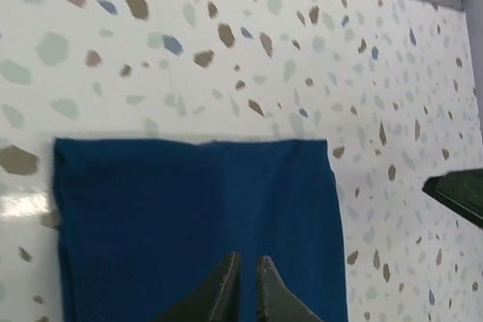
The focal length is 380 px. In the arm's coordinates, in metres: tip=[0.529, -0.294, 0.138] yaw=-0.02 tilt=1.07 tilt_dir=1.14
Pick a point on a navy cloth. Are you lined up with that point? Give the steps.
Navy cloth: pixel (156, 210)
Going straight down, the gripper lands at: (143, 249)
Offset right in the image ≈ 0.008 m
Offset up in the image ≈ 0.025 m
Image right, in the arm's axes = (cos(yaw), sin(yaw)) = (cos(-0.02), sin(-0.02)) = (1.000, -0.020)
Image up, in the arm's axes = (-sin(yaw), cos(yaw)) = (0.020, 1.000)
Move = offset right · image right + offset up · image up = 0.008 · (1.000, -0.020) + 0.025 · (0.020, 1.000) = (0.009, 0.025) m
New position = tip + move = (0.529, -0.294) + (0.009, 0.025) = (0.538, -0.269) m
Distance to move = √(0.009² + 0.025²) = 0.027 m
Lined up (within 0.02 m)? 0.027 ≥ 0.02, so no
